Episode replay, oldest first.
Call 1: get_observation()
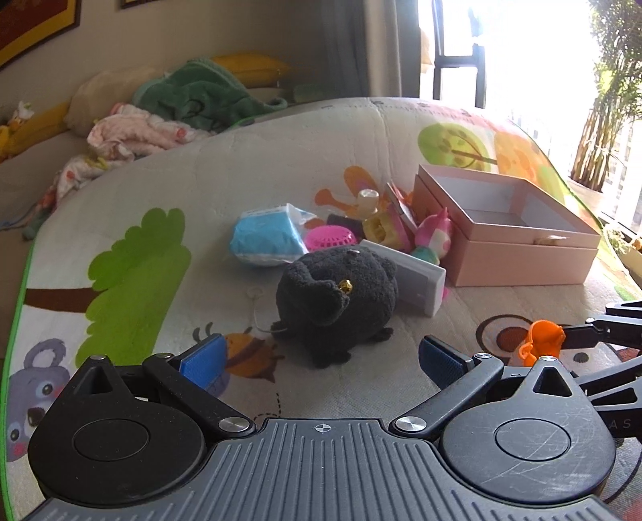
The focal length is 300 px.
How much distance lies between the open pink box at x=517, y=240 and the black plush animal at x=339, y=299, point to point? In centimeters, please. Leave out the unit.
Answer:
21
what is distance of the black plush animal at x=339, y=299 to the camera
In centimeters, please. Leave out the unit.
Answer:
14
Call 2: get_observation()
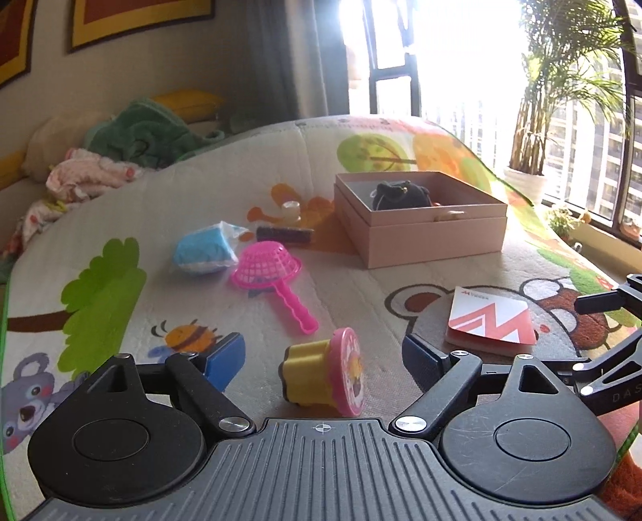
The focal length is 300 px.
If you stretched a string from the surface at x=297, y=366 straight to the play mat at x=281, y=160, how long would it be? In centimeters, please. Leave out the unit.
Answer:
43
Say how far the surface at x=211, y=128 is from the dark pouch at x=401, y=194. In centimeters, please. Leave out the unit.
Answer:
89
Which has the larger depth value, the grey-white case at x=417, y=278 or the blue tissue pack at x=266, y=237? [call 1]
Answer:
blue tissue pack
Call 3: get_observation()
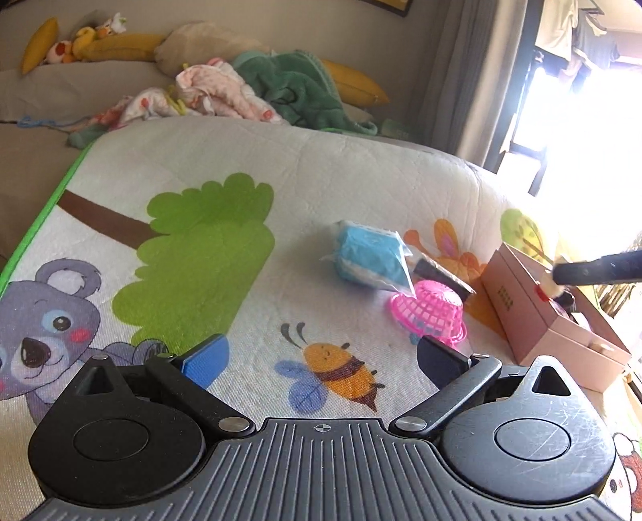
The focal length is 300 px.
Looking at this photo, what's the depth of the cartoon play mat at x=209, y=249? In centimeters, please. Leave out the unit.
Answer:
26
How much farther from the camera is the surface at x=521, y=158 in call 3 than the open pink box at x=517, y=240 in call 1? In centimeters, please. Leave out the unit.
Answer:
221
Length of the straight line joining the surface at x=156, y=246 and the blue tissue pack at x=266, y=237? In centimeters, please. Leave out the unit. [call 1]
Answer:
17
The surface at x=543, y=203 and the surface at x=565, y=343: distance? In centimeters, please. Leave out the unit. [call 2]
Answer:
198
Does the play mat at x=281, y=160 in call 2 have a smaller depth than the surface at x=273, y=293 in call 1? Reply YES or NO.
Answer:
NO.
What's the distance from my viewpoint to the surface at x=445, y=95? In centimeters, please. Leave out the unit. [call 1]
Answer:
268
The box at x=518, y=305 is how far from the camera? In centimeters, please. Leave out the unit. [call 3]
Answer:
30
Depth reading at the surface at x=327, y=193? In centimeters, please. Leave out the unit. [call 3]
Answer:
38
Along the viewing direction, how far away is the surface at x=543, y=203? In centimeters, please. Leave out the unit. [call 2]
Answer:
162
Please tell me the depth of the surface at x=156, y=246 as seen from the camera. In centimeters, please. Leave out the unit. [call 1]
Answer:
34
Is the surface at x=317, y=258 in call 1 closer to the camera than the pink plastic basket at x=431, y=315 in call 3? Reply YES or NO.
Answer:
YES.
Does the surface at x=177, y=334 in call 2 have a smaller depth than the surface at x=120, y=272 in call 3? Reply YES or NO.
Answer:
NO.
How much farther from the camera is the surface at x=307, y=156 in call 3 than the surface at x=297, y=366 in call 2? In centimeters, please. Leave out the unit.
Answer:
22
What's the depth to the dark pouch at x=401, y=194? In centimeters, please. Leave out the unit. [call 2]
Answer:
37
